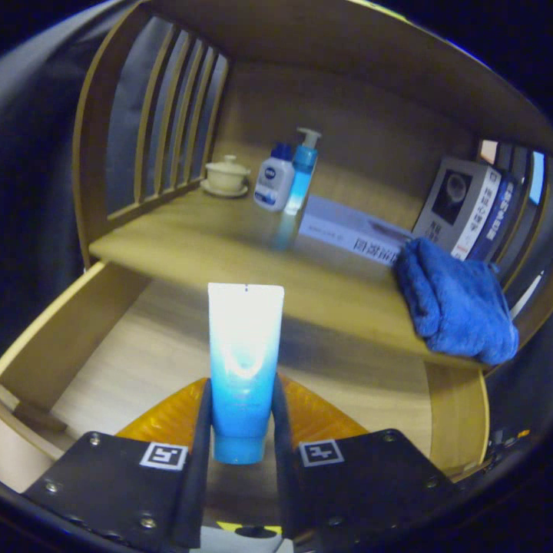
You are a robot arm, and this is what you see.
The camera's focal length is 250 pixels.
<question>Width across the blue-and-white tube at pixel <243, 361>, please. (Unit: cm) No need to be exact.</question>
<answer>about 3cm</answer>
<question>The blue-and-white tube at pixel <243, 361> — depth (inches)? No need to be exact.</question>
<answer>about 5in</answer>
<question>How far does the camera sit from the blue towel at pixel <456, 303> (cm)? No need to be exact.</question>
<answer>about 18cm</answer>
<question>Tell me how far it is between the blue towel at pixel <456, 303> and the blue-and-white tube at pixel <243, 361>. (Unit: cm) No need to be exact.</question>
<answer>about 22cm</answer>
